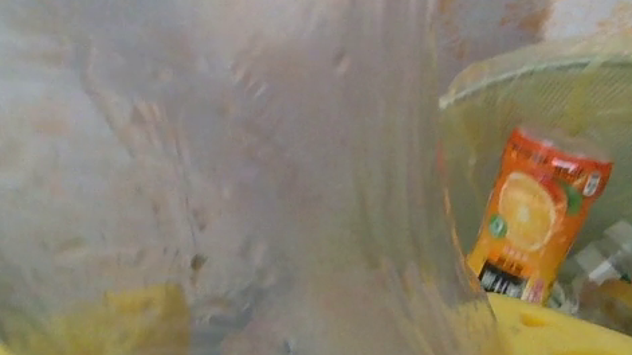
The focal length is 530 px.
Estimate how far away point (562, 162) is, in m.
0.307
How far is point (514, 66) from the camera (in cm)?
33.3
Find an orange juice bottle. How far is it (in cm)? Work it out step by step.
Location: (552, 178)
Edge pixels: (490, 199), (578, 230)
Size in the image = sqrt((578 - 490)^2 + (230 - 199)^2) = 93 px
True size ≈ 5.5 cm
Depth = focal length * true size / size in the image = 530 * 5.5 / 93 = 31.3 cm
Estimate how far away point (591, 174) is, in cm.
30.6
